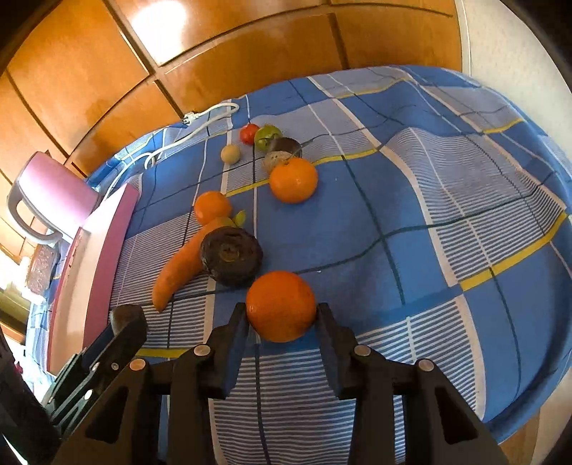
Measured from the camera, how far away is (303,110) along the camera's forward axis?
10.73 inches

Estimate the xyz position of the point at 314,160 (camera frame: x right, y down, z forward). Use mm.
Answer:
(34, -90, 208)

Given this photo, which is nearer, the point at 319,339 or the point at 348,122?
the point at 319,339

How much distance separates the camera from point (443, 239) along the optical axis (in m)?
0.120

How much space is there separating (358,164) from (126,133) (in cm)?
55.2

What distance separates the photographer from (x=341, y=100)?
0.262 metres

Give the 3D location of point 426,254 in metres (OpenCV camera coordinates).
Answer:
(0.091, 0.003, 0.117)

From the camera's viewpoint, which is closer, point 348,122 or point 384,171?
point 384,171

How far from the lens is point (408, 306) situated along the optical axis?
0.106m

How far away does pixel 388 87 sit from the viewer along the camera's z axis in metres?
0.245

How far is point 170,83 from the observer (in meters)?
0.333

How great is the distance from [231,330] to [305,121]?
0.883 feet

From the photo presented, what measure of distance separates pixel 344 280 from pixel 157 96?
53.1cm

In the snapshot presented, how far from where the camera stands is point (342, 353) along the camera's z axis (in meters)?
0.075

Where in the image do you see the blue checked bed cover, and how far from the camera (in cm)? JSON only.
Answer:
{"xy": [411, 200], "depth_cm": 13.0}

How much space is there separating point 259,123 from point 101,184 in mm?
506

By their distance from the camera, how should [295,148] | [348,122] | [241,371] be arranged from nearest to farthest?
[241,371] < [295,148] < [348,122]

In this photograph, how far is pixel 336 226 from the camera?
0.512ft
